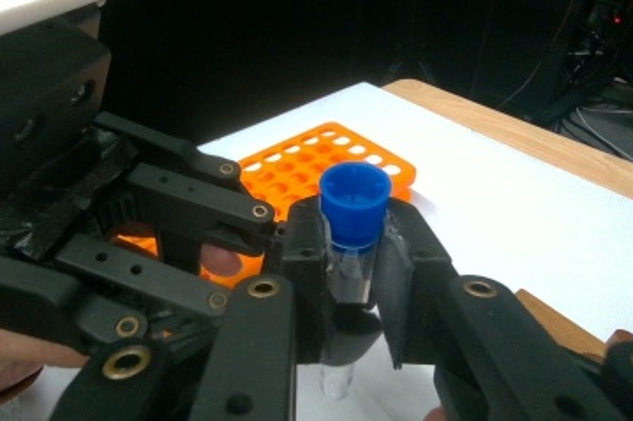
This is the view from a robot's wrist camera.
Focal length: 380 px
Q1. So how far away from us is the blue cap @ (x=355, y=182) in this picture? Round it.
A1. Roughly 8 cm from the viewpoint.

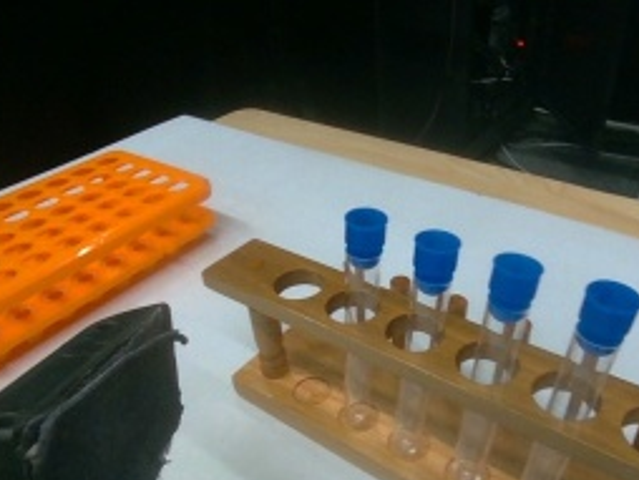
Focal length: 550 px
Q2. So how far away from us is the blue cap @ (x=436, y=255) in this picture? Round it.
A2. Roughly 19 cm from the viewpoint.

